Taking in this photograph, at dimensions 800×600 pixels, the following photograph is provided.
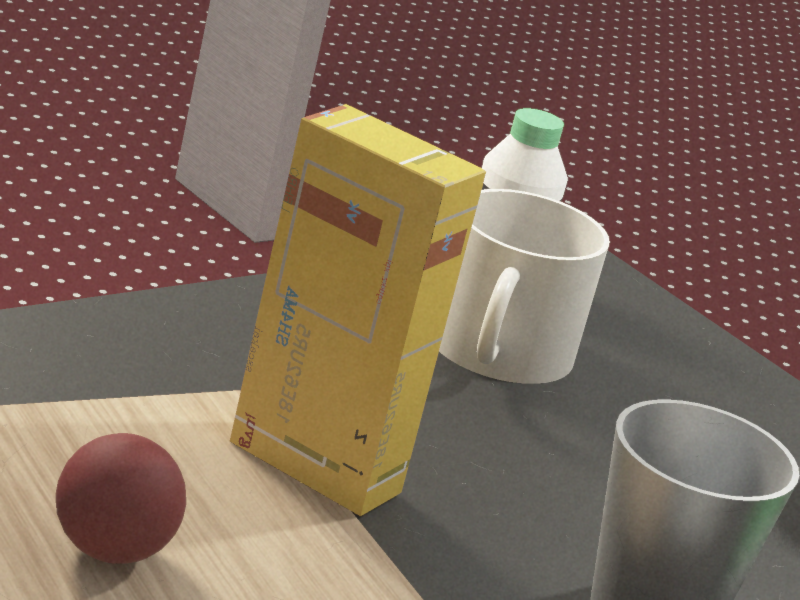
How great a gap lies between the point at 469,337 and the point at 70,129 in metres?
1.919

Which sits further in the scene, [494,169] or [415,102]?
[415,102]

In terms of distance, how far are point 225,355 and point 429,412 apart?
116 millimetres

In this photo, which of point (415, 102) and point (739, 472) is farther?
point (415, 102)

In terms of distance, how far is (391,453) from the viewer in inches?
42.82

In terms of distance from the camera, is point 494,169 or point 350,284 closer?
point 350,284

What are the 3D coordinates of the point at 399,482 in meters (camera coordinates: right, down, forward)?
(0.000, 0.092, 1.110)

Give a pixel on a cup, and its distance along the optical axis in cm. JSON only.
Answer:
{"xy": [680, 520], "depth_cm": 100.1}

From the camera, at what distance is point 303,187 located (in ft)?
3.468

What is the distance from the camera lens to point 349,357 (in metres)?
1.068

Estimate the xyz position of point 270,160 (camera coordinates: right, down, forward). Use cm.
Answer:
(-16.7, -18.0, 284.0)

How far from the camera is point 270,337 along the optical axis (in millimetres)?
1092

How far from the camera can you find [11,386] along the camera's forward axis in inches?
44.44

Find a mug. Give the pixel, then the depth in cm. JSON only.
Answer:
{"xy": [522, 291], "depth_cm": 123.4}

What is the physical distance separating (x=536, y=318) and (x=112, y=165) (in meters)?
1.841

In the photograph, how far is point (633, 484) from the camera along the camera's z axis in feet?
3.315

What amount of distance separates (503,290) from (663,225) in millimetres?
2090

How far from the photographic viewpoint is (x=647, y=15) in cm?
418.8

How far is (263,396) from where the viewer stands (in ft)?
3.624
